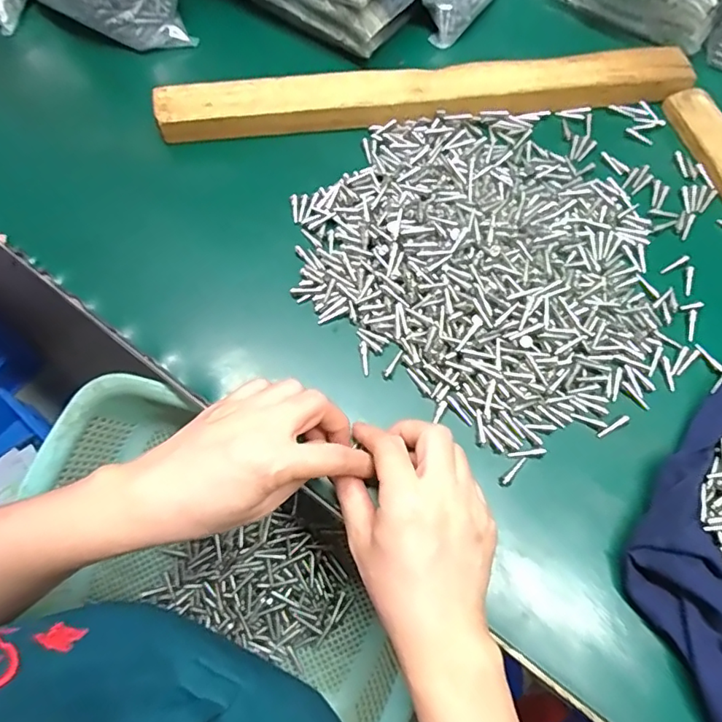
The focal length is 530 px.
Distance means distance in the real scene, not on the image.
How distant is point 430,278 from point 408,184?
0.090m

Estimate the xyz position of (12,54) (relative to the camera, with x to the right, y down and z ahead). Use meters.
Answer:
(-0.347, -0.305, 0.530)

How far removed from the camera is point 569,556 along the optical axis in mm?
331

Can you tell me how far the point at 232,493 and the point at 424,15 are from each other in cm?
45.9

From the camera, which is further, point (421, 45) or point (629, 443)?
point (421, 45)

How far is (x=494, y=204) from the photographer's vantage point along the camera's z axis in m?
0.409

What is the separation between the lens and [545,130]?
1.498 ft

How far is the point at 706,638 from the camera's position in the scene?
0.296 m

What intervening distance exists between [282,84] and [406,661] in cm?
42.4

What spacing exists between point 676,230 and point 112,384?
1.471ft

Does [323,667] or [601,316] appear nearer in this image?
[601,316]

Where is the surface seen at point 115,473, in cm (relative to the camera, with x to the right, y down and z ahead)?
(-13.6, 6.3, 29.6)

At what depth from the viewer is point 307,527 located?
43.3 centimetres

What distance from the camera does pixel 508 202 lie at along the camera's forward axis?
0.413m

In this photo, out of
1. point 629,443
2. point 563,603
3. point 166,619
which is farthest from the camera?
point 629,443

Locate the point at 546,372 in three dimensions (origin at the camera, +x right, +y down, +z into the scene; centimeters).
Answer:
(12.7, 0.8, 36.4)

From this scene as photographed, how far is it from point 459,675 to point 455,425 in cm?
14.6

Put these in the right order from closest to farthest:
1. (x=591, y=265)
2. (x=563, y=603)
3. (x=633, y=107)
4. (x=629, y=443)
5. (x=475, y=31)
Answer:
1. (x=563, y=603)
2. (x=629, y=443)
3. (x=591, y=265)
4. (x=633, y=107)
5. (x=475, y=31)

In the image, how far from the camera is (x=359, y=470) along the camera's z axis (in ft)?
1.026

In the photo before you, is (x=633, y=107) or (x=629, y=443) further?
(x=633, y=107)

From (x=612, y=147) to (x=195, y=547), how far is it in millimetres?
476

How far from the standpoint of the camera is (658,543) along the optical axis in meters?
0.310

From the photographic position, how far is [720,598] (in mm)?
291
